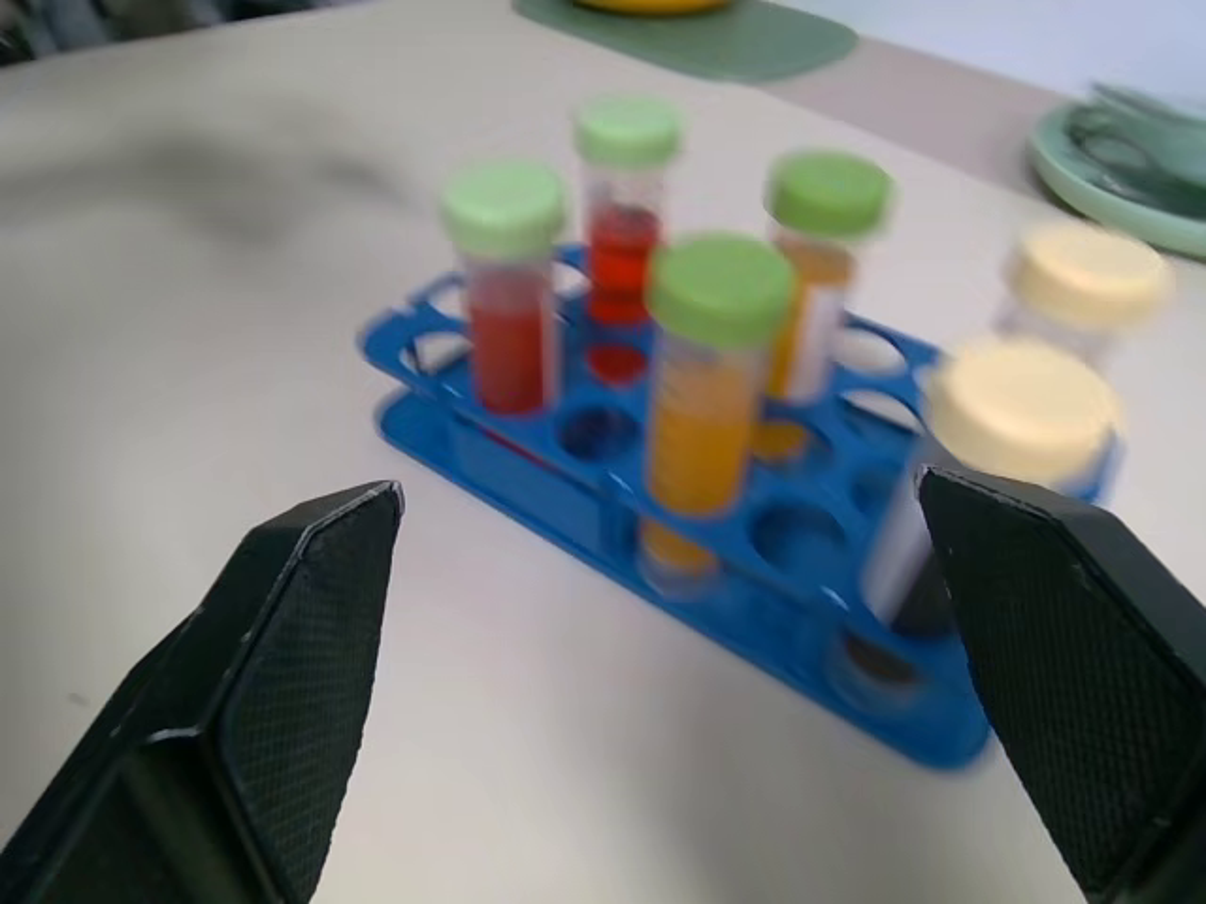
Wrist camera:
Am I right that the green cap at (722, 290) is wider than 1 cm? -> yep
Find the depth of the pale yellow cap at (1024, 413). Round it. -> about 14 cm
